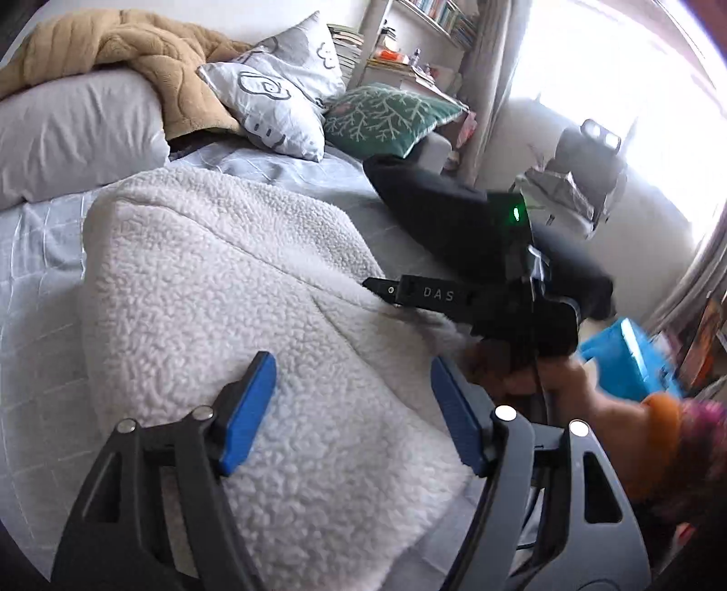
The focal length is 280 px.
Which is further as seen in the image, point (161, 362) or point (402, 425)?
point (402, 425)

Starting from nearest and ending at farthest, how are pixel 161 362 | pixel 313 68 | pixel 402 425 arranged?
pixel 161 362
pixel 402 425
pixel 313 68

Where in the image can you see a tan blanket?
(136, 49)

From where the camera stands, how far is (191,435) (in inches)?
2.42

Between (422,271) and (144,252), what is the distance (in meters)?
0.285

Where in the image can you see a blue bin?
(631,359)

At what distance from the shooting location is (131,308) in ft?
0.337

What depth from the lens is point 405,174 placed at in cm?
36.7

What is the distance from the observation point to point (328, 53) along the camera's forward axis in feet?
2.290

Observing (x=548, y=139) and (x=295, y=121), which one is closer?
(x=295, y=121)

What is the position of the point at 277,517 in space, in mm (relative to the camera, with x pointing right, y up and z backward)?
(-27, -82, -74)

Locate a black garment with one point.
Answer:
(455, 227)

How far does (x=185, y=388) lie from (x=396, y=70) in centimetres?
142.7

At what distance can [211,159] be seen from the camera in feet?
1.635

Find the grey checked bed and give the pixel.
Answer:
[36,318]

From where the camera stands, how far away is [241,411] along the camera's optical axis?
0.257 ft

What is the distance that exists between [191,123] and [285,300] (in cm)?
47.7

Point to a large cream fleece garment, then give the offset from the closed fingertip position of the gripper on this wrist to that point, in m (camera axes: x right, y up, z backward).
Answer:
(236, 308), offset (-0.060, 0.025, -0.005)

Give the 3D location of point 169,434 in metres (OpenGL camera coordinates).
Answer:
(-0.055, -0.043, -0.062)

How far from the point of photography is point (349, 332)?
0.157 meters

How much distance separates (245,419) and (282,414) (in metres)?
0.030

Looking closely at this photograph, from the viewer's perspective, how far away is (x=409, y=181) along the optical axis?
0.357 meters
